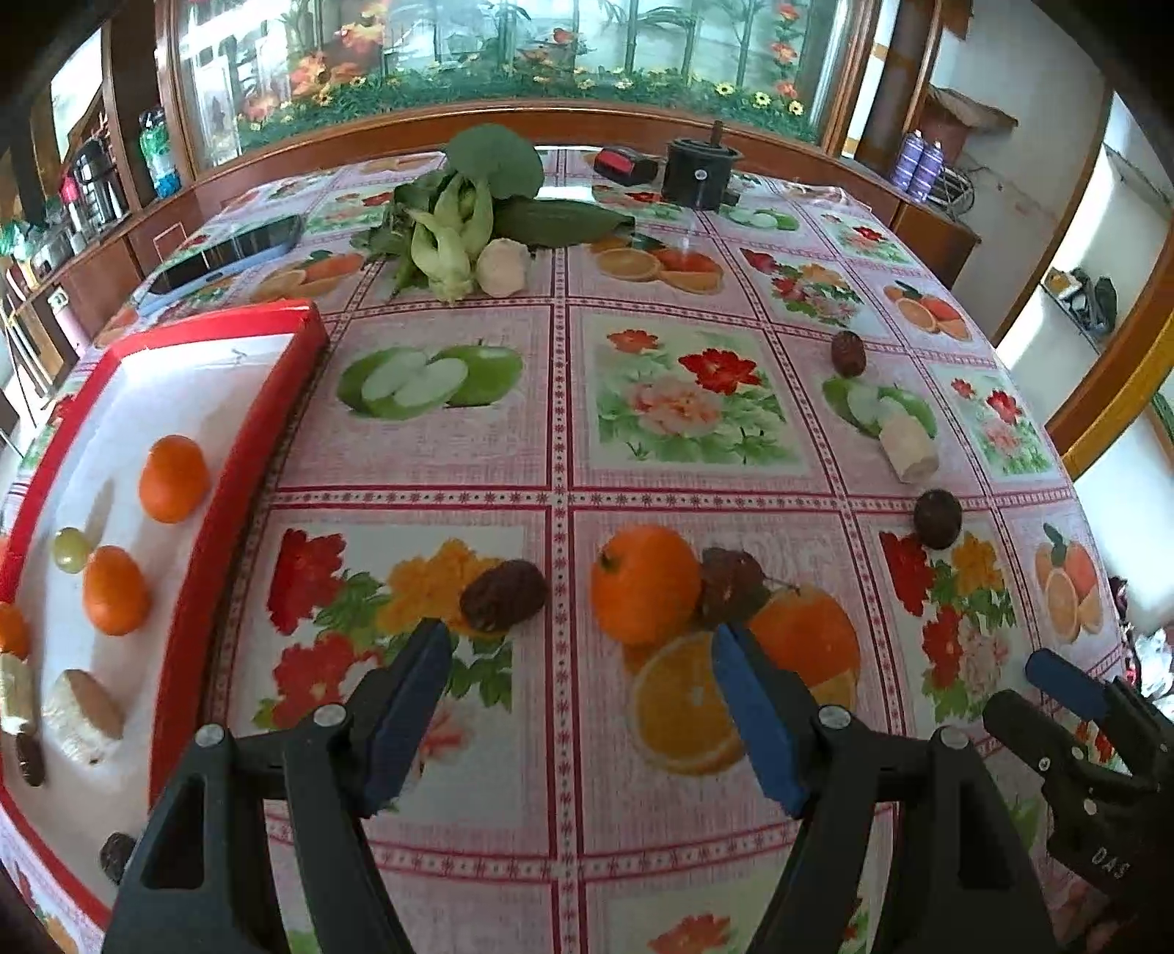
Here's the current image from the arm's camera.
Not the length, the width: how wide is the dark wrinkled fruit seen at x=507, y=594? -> around 1.8 cm
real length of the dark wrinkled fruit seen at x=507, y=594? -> around 2.6 cm
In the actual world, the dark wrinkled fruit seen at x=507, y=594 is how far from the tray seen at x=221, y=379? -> around 20.8 cm
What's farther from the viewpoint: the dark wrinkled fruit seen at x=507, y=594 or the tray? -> the tray
